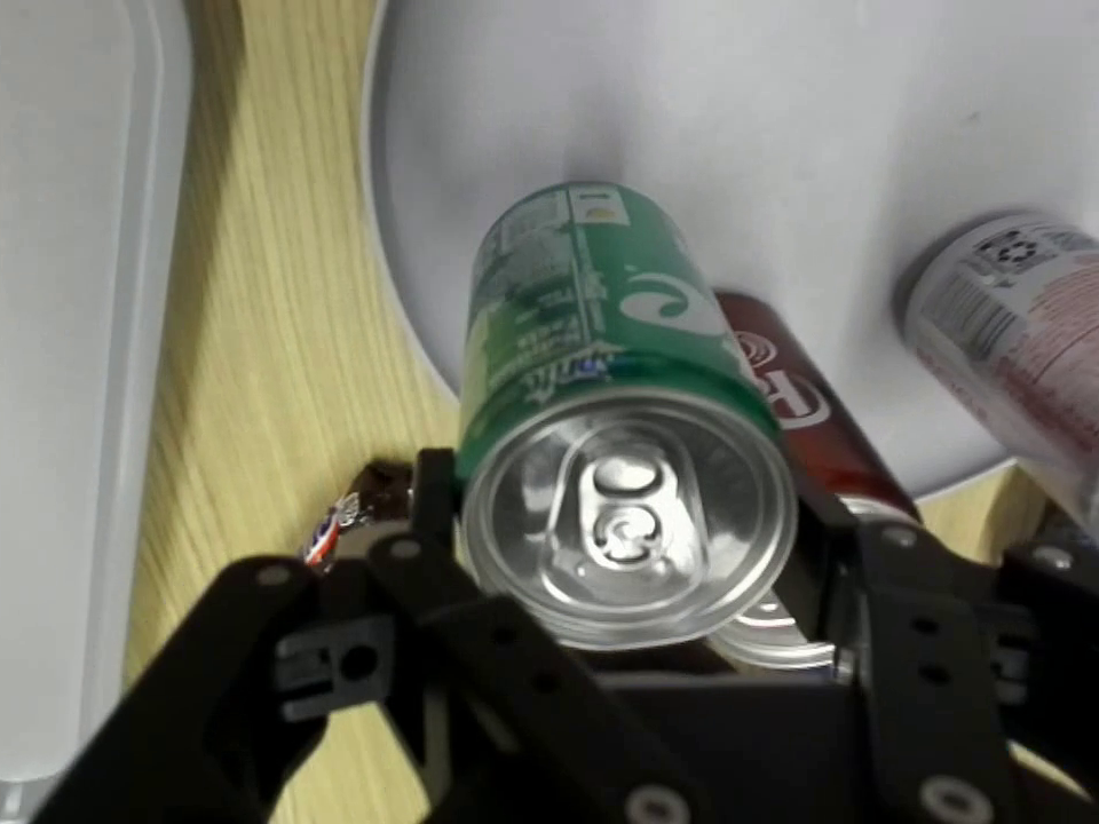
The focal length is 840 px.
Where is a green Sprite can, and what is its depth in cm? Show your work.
Pixel: (613, 285)
Endpoints: (461, 423), (768, 408)
Size in pixels = √((768 − 461)² + (423 − 408)²) = 307 px
True size ≈ 5.2 cm
Depth = focal length × true size ÷ size in pixels = 840 × 5.2 ÷ 307 = 14.2 cm
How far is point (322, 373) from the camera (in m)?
0.289
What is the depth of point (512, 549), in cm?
14.5
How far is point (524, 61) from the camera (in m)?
0.234
